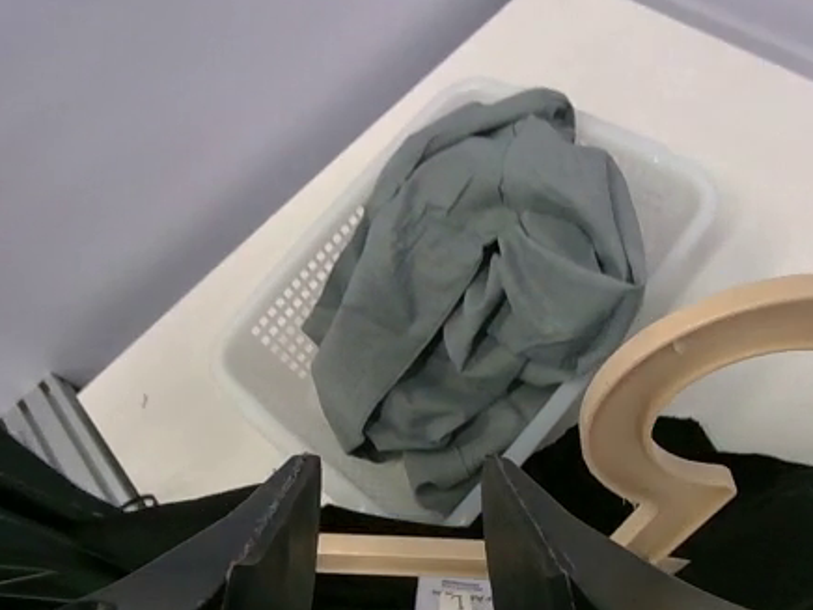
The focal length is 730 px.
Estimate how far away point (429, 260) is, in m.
0.513
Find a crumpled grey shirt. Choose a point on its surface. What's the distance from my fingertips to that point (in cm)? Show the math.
Where the fingertips would meet: pixel (397, 467), depth ~ 14.9 cm
Crumpled grey shirt: pixel (483, 290), depth ~ 49.7 cm
Ahead = object depth - fingertip depth = 49.7 - 14.9 = 34.8 cm
Right of the fingertips ~ 5.4 cm
Down from the fingertips ~ -7.5 cm
Distance = sqrt(ahead**2 + right**2 + down**2) = sqrt(34.8**2 + 5.4**2 + (-7.5)**2) = 36.0 cm
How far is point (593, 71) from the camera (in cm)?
73.3
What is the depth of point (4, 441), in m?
0.216
